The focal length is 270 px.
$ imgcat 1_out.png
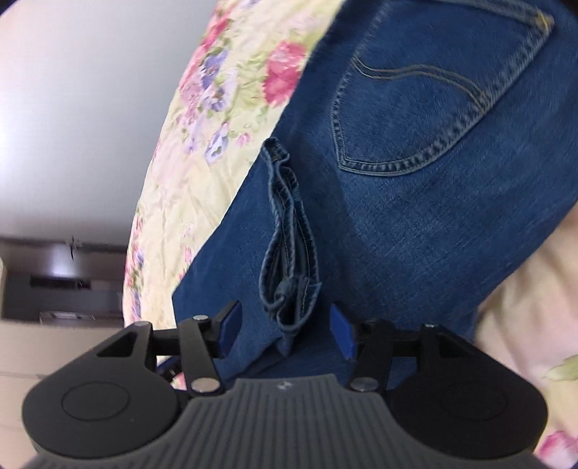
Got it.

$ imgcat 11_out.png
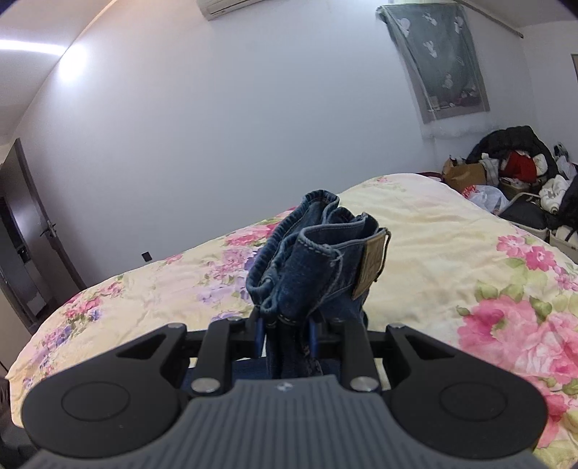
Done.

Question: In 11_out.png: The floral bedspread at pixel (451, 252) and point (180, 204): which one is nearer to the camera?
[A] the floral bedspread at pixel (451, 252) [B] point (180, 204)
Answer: A

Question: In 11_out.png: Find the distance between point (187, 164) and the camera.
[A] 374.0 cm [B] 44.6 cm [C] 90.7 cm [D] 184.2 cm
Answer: D

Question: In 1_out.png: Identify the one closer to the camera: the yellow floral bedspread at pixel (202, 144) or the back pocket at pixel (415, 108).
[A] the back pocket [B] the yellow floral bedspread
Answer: A

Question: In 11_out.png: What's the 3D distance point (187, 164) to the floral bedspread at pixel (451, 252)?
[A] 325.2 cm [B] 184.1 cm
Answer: B

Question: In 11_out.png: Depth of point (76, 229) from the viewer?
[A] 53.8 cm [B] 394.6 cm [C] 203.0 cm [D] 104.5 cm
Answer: C

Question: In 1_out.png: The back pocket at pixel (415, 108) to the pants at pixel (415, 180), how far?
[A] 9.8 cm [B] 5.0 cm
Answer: B

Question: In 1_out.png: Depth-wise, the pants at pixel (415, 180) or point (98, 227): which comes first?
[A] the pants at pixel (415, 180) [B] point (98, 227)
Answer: A

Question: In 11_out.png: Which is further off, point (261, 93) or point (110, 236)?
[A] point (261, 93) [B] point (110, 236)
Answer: B

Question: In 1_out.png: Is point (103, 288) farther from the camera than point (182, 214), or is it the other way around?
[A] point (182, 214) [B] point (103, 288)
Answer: B

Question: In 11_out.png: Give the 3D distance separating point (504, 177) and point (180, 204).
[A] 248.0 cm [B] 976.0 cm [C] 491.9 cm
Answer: A

